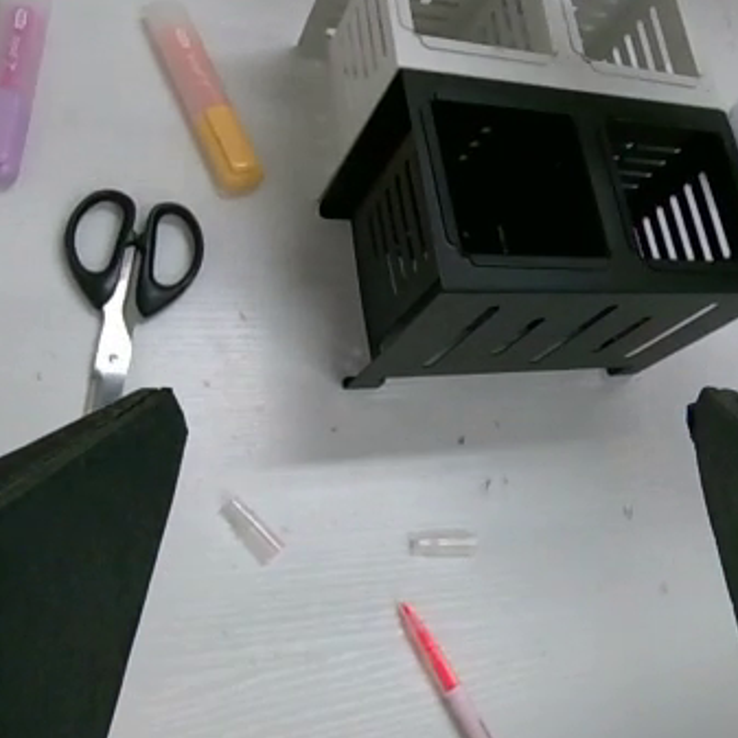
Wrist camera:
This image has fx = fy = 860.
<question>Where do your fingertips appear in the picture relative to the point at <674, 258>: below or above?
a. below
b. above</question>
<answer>a.</answer>
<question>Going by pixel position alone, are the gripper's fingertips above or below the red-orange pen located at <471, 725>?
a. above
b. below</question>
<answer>a.</answer>
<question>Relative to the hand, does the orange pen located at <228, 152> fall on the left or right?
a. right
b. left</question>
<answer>b.</answer>
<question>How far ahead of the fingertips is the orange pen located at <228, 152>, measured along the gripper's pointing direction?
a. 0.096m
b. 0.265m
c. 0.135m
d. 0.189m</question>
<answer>b.</answer>
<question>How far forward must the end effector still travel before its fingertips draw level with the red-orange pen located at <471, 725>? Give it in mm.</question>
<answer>20mm</answer>
